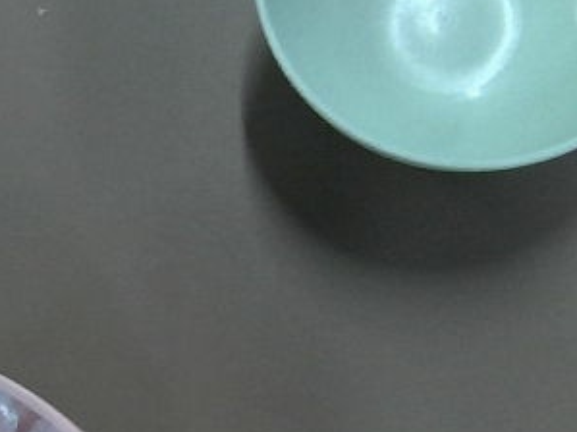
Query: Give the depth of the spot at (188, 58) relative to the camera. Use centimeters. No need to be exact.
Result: The camera is 34 cm from the spot at (188, 58).
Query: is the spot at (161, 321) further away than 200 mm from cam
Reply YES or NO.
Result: YES.
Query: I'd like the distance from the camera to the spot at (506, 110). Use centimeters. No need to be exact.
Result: The camera is 33 cm from the spot at (506, 110).
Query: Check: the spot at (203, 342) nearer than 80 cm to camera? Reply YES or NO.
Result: YES.
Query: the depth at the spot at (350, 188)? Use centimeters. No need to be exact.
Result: Around 33 cm.
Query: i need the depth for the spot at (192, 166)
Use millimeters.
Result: About 337 mm.
